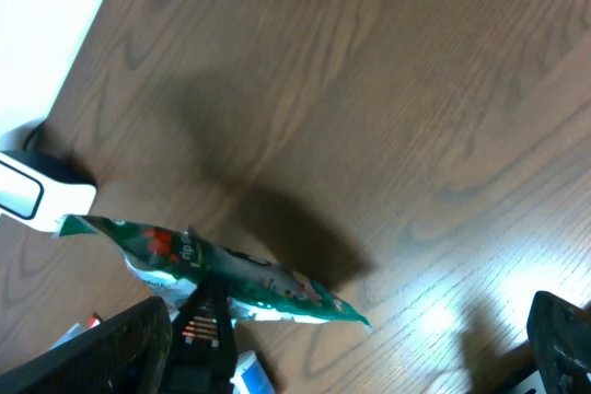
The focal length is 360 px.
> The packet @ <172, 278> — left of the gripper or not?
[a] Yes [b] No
[a] Yes
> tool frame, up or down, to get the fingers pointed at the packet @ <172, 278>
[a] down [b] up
[a] down
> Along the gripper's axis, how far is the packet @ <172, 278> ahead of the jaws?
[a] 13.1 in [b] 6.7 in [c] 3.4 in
[b] 6.7 in
